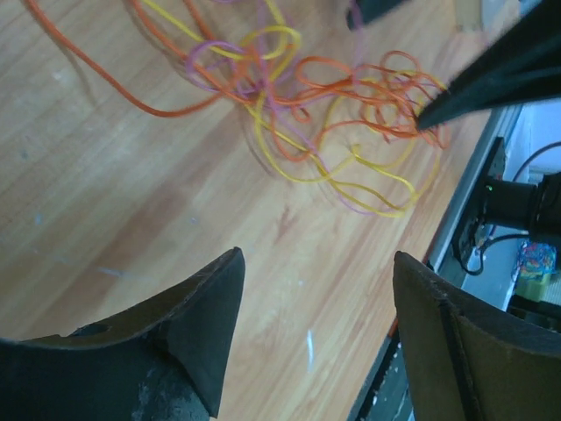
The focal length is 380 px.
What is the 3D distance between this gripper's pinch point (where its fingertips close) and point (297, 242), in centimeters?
7.8

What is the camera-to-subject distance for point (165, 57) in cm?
14.7

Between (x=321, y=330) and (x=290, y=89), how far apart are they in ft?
0.534

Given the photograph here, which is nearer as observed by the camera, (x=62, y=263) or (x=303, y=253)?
(x=62, y=263)

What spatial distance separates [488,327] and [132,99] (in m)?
0.133

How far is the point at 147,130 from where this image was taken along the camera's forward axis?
14.7 centimetres

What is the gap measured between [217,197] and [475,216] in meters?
0.411

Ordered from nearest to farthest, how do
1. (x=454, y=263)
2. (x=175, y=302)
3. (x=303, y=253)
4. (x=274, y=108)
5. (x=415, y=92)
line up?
(x=175, y=302), (x=274, y=108), (x=303, y=253), (x=415, y=92), (x=454, y=263)

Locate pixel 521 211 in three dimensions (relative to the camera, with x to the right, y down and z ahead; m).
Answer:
(0.301, 0.001, 0.442)

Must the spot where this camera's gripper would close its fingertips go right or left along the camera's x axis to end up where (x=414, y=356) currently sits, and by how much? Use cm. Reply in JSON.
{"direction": "right", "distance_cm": 2.5}

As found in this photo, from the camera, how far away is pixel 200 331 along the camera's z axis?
0.095 metres

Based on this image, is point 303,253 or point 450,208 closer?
point 303,253

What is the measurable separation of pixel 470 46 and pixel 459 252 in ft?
0.780

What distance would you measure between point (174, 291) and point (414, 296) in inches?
2.68

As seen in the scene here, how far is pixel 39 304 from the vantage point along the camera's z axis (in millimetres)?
132

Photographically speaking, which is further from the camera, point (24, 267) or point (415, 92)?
point (415, 92)

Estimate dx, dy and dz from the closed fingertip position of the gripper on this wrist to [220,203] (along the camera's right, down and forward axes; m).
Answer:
(-0.042, -0.022, 0.030)

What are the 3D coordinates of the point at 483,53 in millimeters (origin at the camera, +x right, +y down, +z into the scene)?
(83, -64, 147)

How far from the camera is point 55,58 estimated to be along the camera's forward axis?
12.2 centimetres

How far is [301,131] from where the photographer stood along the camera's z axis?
211 millimetres

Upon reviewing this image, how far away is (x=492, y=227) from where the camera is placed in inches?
20.47

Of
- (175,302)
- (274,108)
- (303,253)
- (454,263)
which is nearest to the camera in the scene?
(175,302)

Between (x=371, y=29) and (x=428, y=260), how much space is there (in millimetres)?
269

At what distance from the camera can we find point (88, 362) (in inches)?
2.00

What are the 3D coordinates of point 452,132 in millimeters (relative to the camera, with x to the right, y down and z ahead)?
(183, -84, 387)

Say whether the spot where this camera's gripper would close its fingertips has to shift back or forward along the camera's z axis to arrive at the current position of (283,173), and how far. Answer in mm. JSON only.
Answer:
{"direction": "forward", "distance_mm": 57}

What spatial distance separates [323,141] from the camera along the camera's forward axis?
0.226m
